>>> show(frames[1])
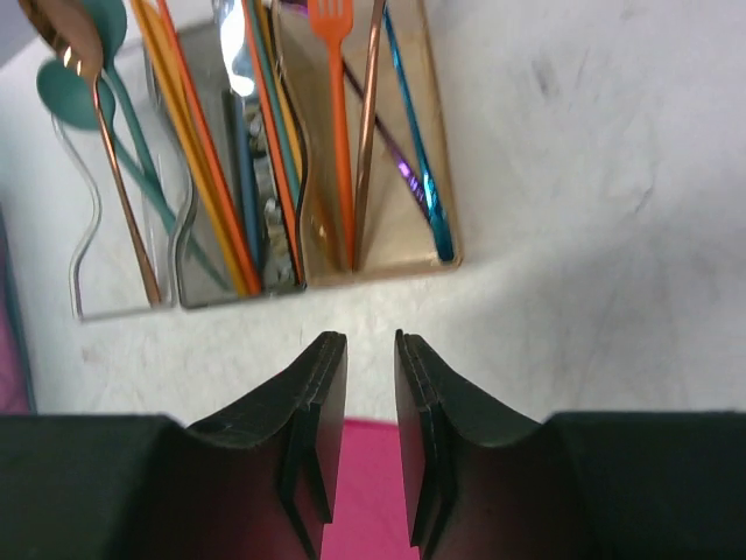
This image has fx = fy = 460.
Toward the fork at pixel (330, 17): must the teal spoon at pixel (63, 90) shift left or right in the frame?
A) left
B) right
B
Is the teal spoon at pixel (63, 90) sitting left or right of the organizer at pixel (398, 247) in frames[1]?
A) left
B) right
A
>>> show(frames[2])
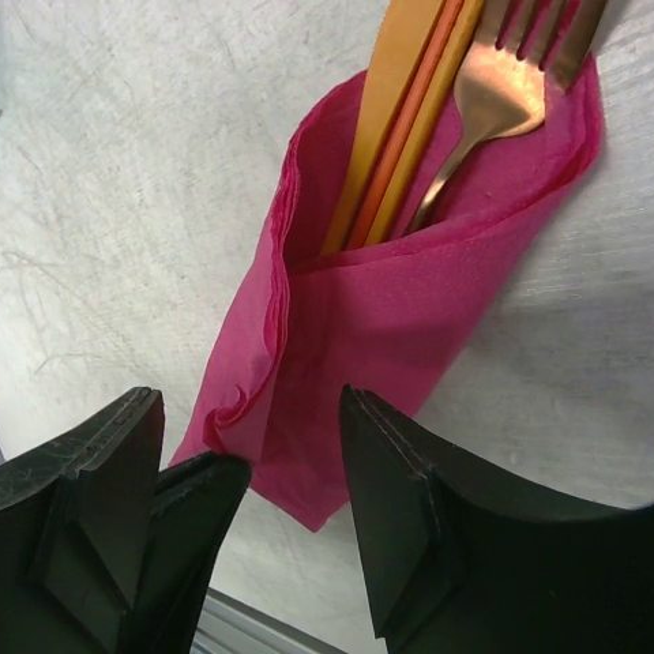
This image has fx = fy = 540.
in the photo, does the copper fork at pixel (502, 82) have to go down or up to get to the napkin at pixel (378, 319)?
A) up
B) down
B
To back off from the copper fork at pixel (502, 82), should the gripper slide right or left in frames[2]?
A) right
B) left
B
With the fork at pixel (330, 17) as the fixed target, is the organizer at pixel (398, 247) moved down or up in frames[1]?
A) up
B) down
A
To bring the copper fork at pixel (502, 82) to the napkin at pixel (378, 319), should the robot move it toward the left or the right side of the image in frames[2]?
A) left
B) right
A
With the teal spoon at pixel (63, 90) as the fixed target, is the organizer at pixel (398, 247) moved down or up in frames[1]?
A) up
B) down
A
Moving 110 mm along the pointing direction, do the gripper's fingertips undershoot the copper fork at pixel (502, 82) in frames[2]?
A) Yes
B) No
B
